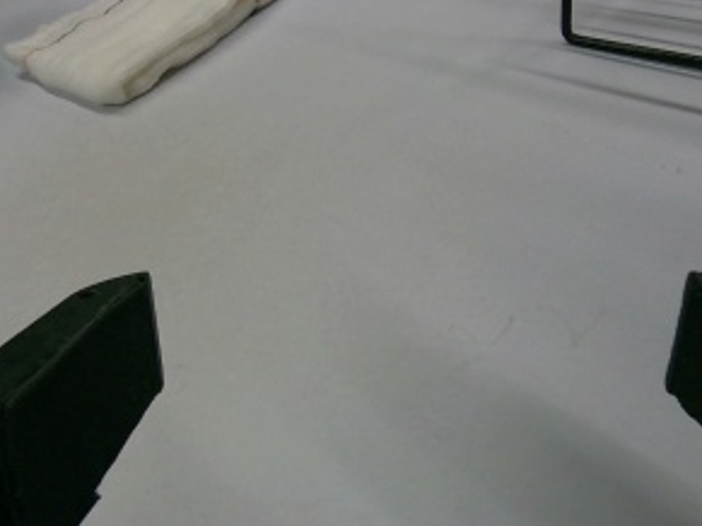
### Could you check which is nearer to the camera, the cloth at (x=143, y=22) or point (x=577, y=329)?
point (x=577, y=329)

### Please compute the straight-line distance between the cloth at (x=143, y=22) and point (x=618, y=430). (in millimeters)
338

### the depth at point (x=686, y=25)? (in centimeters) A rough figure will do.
22

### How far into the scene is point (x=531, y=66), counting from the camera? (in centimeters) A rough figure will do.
23

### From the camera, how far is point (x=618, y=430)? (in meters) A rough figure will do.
0.13

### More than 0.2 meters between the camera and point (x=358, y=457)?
No

